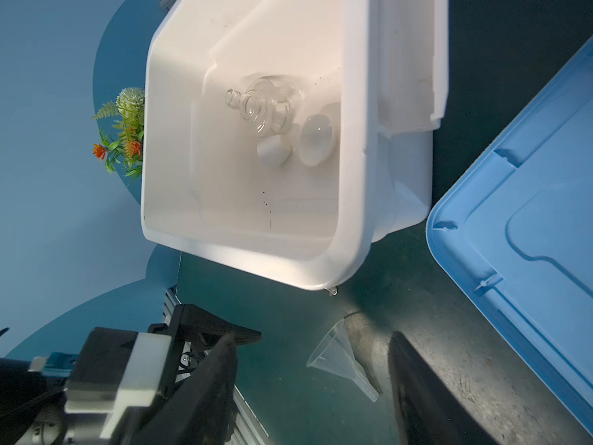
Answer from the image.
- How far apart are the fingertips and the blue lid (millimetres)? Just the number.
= 201
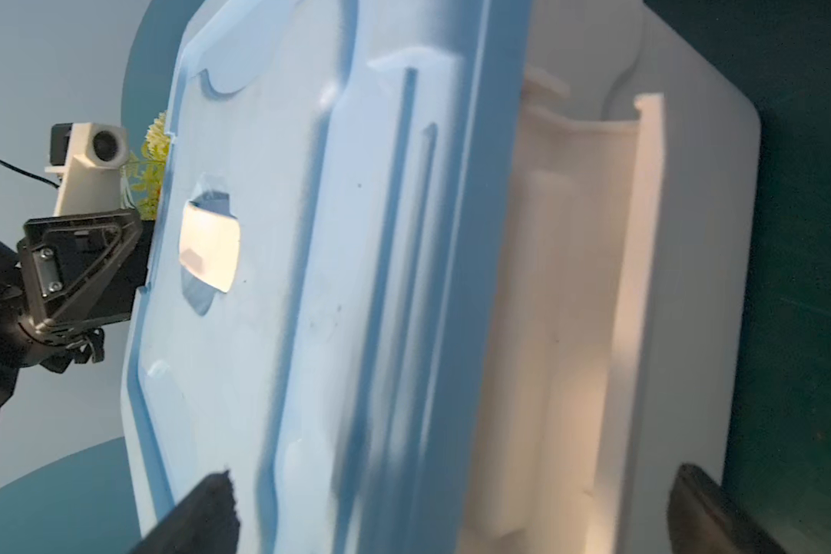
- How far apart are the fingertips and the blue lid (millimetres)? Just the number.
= 78
